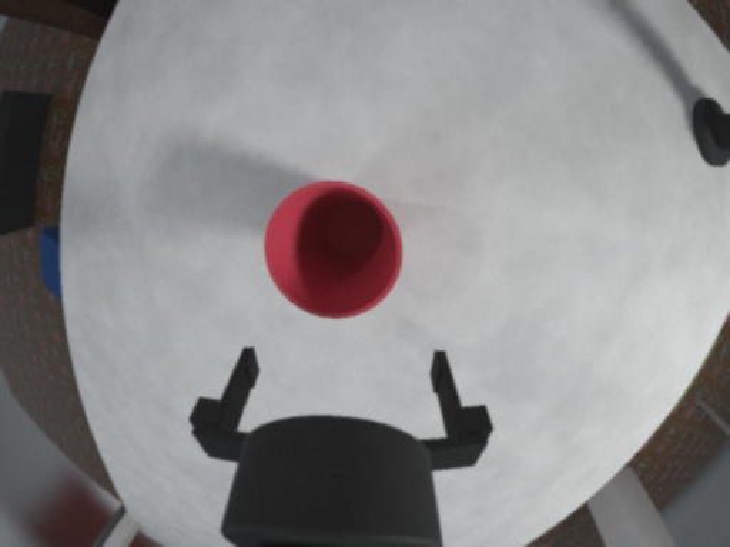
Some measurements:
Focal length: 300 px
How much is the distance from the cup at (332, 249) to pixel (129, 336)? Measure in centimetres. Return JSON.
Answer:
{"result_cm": 32.8}
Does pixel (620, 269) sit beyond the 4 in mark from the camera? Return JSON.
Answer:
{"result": true}
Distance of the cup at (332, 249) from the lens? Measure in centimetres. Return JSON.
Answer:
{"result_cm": 25.4}
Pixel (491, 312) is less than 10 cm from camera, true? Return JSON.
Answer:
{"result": false}
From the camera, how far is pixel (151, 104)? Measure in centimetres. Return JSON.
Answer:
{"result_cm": 23.5}
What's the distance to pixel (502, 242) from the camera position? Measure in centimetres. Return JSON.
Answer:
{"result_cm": 24.8}
